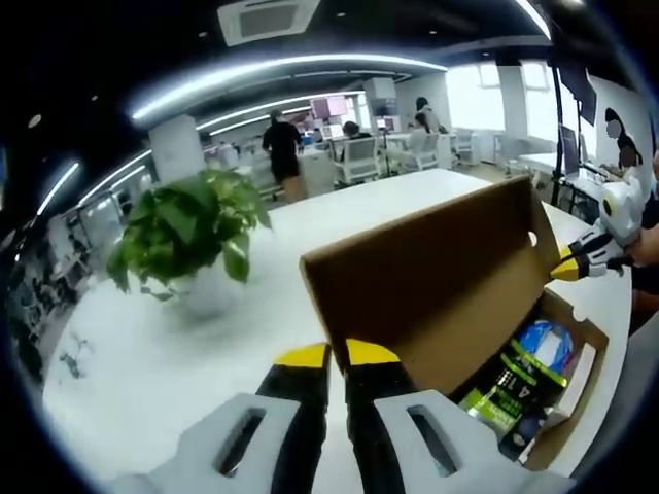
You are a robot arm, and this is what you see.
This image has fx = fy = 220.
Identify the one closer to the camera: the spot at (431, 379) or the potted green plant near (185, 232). The spot at (431, 379).
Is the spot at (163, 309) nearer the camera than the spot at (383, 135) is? Yes.
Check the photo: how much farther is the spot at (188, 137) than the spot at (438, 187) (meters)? 3.02 m.
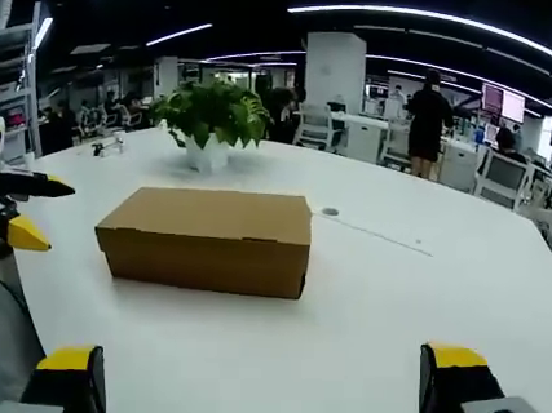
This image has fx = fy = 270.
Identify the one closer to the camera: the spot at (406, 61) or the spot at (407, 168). The spot at (407, 168).
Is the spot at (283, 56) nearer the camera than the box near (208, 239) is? No.
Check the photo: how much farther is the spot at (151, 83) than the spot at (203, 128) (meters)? 5.03 m.
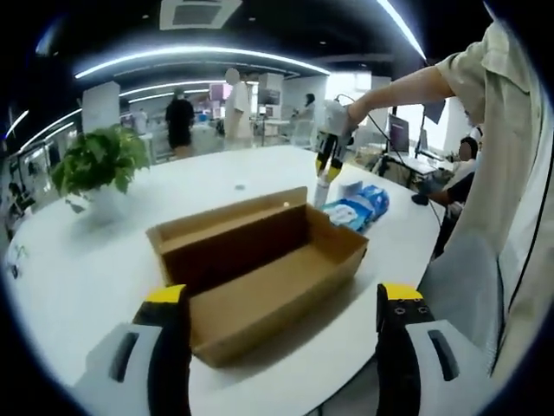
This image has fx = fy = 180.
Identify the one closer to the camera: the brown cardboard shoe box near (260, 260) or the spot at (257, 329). The spot at (257, 329).
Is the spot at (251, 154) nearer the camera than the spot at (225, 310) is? No.
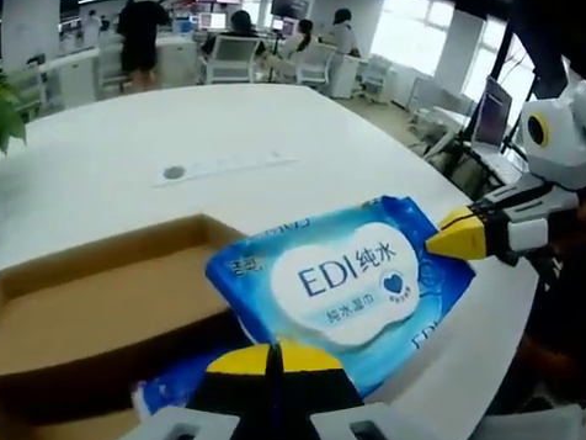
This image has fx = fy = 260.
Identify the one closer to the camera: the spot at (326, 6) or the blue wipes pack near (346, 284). The blue wipes pack near (346, 284).
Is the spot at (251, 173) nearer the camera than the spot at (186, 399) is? No.
